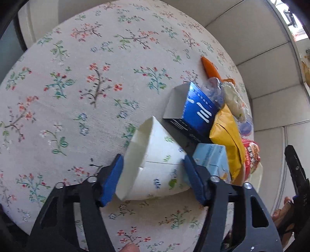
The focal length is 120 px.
Input: Which of the two, the yellow pouch at <226, 131> or the floral tablecloth at <77, 87>, is further from the camera?
A) the floral tablecloth B) the yellow pouch
Output: B)
Input: Would the pale blue carton at <213, 157> be more than 20cm from the camera in this shot?
A) No B) Yes
Output: A)
Input: Can you tell how much farther the camera is from the red packet at <251, 157> than from the blue box at <196, 114>?
A) 15.7cm B) 3.3cm C) 9.4cm D) 5.6cm
Output: D)
Input: Tell me the distance from the viewpoint to the paper cup at <155, 164>.
A) 5.2cm B) 9.7cm C) 2.8cm D) 1.5cm
Output: B)
Input: Give me the depth of pixel <175, 128>.
A) 29.8cm B) 15.7cm
Output: B)
Input: Taking depth into account, what's the distance between the red packet at <251, 157> and the pale blue carton at <213, 157>?
A) 10.3cm B) 27.0cm C) 16.7cm D) 6.4cm
Output: C)
Input: In terms of distance to the camera, which is greater: pixel <119, 34> or pixel <109, 134>?
A) pixel <109, 134> B) pixel <119, 34>
Output: B)
Input: please estimate depth for pixel <231, 168>
A) 13.9cm B) 6.7cm
Output: A)
